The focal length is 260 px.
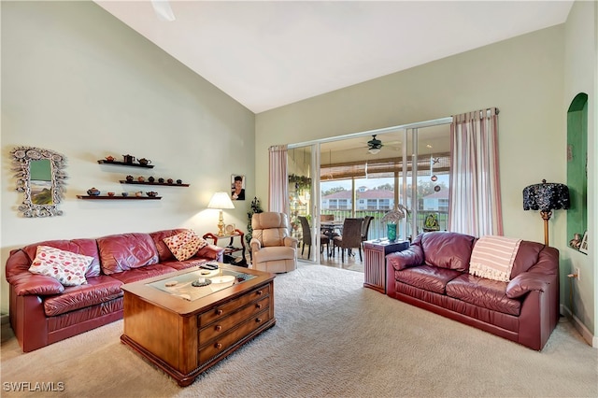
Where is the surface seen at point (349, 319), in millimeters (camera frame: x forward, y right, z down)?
(2791, 555, 1309)

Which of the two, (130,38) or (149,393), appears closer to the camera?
(149,393)

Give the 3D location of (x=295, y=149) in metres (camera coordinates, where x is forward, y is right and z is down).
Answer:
(5.57, -0.07, -1.07)

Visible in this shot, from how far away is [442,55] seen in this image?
3717mm

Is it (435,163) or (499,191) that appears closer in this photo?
(499,191)

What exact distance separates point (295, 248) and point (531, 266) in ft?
10.5

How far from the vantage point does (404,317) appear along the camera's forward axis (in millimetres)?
2834

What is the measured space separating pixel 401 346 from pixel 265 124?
5.04m

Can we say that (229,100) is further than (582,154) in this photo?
Yes

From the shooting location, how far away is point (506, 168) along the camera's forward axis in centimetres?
330

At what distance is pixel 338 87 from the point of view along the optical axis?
4.78 m

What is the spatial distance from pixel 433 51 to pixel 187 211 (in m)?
4.70

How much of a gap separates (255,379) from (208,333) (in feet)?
1.60

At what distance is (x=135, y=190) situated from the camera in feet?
13.0

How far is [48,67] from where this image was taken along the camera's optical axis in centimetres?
312

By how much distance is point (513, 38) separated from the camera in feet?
10.6

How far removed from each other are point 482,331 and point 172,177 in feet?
15.6

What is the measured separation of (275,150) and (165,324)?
4.28 m

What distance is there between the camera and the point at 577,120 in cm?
280

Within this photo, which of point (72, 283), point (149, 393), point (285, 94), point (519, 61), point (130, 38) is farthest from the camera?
point (285, 94)

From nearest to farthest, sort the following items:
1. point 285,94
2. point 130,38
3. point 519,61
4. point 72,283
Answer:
point 72,283 → point 519,61 → point 130,38 → point 285,94

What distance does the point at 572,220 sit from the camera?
2.82 m

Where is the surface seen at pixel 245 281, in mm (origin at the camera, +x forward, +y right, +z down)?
(2518, -528, 813)
